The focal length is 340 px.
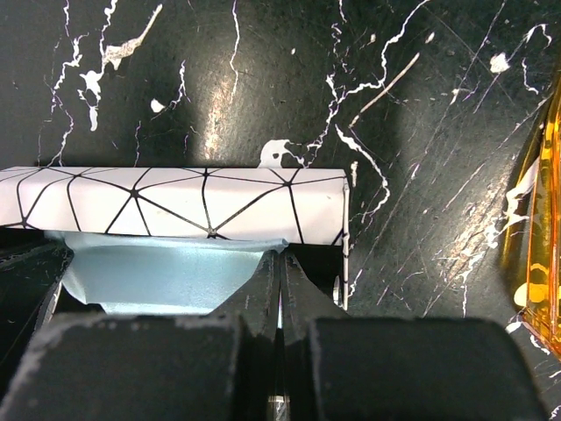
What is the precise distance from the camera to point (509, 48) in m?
0.121

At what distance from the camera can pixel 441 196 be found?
144 mm

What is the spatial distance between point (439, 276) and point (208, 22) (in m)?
0.147

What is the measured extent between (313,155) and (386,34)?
5.3 centimetres

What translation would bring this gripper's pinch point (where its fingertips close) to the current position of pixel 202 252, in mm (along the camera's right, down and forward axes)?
(-36, -2, 8)

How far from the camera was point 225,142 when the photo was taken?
0.151 meters

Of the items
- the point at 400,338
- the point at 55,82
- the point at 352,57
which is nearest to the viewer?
the point at 400,338

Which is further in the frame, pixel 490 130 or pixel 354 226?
pixel 354 226

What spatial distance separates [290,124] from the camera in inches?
5.64

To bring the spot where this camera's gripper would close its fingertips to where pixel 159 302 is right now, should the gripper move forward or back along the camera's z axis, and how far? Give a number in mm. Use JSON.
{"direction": "forward", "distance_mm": 22}

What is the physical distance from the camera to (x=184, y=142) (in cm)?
15.4

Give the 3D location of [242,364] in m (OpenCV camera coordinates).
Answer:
(-0.005, 0.017, 0.038)

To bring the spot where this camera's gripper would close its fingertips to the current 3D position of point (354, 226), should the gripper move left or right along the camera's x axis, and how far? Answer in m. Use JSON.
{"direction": "right", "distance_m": 0.034}

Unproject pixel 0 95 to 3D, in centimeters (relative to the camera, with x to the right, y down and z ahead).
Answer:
(-13.4, -5.6, 16.0)

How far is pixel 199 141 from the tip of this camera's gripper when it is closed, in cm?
6.3

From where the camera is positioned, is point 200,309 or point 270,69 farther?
point 200,309

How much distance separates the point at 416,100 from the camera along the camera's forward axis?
0.132 meters

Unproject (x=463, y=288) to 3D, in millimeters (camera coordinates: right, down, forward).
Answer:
(83, 34, 157)

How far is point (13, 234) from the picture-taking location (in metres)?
0.160

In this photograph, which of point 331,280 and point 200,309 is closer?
point 331,280

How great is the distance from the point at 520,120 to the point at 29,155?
22.1 cm

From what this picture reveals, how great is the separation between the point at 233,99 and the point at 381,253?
94 millimetres

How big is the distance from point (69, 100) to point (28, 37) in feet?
0.096

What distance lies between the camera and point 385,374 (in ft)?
0.101

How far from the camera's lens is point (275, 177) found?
139 mm

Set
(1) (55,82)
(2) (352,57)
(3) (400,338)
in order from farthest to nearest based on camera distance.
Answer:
(1) (55,82) → (2) (352,57) → (3) (400,338)

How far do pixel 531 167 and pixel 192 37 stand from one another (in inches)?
5.69
